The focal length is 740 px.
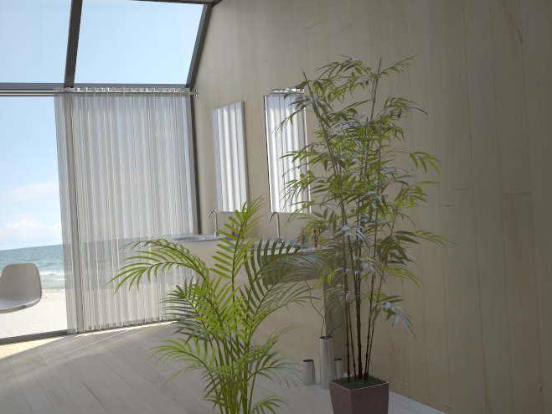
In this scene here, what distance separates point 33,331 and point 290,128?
12.6m

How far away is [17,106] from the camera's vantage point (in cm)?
1591

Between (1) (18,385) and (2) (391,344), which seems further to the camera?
(1) (18,385)

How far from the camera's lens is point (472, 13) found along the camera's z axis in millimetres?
3319

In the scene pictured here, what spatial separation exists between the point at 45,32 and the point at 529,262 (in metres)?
14.8

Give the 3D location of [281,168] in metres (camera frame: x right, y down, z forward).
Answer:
(0.04, -0.27, 5.27)

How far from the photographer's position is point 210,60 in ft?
21.0

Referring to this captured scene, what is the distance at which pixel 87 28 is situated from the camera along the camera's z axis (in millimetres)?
16258

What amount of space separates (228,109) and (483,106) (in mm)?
3072

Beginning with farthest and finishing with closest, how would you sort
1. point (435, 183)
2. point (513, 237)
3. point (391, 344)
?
point (391, 344), point (435, 183), point (513, 237)

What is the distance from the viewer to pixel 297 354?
16.1 ft

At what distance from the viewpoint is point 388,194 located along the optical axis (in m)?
4.04

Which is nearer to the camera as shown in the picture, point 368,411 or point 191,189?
point 368,411

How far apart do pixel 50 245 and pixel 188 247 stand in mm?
11385

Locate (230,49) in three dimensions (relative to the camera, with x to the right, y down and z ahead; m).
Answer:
(-0.37, -1.28, 5.97)

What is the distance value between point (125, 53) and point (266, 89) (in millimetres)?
11787

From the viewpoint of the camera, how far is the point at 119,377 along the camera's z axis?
4855 mm

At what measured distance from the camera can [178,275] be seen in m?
6.71

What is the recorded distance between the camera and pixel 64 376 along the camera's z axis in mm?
4974

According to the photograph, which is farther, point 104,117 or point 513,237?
point 104,117

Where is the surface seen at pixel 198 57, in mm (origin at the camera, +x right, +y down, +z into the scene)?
(-696, -1338, 6619)

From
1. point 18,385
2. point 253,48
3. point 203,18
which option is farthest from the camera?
point 203,18

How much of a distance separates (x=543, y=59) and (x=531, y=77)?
0.09m
